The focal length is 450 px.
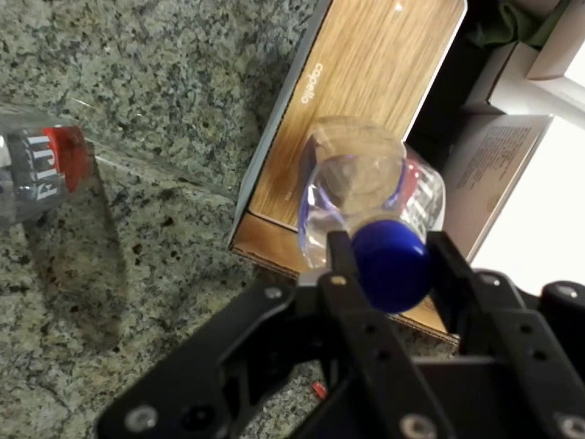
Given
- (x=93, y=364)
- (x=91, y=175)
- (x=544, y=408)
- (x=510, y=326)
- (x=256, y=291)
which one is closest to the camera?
(x=544, y=408)

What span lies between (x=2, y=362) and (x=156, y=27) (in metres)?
0.341

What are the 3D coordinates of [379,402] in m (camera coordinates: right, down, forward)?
(0.015, 0.030, 0.073)

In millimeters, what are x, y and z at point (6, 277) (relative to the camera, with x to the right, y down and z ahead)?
(-236, 48, 380)

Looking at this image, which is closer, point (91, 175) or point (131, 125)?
point (91, 175)

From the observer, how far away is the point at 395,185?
7.17 inches

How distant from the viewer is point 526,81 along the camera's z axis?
0.330 m

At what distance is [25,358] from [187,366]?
0.381m

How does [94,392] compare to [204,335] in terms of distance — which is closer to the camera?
[204,335]

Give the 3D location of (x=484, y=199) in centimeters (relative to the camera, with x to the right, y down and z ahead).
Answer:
(13.6, -1.4, 31.3)

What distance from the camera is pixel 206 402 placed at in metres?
0.085

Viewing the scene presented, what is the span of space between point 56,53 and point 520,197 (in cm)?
44.0

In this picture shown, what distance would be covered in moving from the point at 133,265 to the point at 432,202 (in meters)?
0.286

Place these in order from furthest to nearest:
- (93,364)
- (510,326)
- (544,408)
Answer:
(93,364), (510,326), (544,408)

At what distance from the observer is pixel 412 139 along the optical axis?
15.38 inches

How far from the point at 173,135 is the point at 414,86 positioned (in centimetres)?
26.4

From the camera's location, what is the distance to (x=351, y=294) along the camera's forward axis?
121mm

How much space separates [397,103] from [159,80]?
10.27 inches

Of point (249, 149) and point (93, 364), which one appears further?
point (249, 149)

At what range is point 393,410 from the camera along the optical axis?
0.235 ft

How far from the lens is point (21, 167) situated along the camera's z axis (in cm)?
25.0

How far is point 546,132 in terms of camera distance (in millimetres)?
286

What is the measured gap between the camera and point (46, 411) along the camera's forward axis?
0.412 metres
